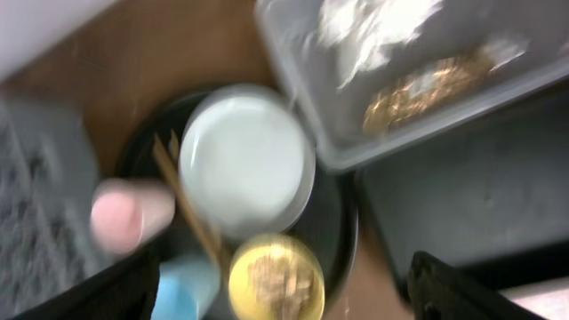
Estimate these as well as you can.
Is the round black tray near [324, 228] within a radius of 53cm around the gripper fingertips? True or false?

true

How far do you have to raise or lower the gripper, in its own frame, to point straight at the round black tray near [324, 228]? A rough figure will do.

16cm down

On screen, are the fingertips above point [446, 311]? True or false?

true

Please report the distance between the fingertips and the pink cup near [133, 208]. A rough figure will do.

31cm

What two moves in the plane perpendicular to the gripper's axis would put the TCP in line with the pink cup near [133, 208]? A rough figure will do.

18cm left, 13cm down

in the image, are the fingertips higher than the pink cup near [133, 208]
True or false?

false

